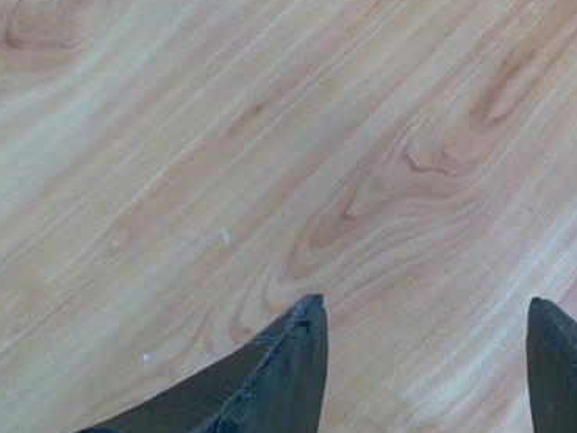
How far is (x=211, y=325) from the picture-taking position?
32.0 centimetres

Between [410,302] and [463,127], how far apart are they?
0.091m

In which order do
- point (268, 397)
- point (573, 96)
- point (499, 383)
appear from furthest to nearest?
1. point (573, 96)
2. point (499, 383)
3. point (268, 397)

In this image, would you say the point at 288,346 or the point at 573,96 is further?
the point at 573,96

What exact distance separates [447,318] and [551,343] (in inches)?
7.98

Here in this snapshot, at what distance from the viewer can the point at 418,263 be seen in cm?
31.6

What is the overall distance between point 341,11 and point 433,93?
0.204ft

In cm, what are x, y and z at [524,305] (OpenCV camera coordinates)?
(11.2, 4.2, 30.7)

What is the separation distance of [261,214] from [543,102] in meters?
0.150

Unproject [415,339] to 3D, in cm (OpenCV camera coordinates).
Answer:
(5.9, 5.8, 30.9)

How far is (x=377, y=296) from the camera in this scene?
31.5 centimetres

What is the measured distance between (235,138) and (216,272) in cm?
6.5

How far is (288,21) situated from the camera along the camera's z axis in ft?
1.132

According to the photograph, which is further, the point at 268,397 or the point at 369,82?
the point at 369,82

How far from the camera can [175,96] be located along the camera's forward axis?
0.342 meters

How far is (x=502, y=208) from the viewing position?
0.317 meters

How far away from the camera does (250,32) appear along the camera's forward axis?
346 millimetres

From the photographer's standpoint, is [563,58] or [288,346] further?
[563,58]

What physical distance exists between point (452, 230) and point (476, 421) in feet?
0.295

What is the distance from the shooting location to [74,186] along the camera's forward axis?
1.110 ft

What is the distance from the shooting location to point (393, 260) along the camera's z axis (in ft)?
1.041

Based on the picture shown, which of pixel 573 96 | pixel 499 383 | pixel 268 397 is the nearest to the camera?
pixel 268 397

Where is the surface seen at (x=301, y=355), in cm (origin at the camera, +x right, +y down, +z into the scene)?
(0.3, 2.4, 11.6)
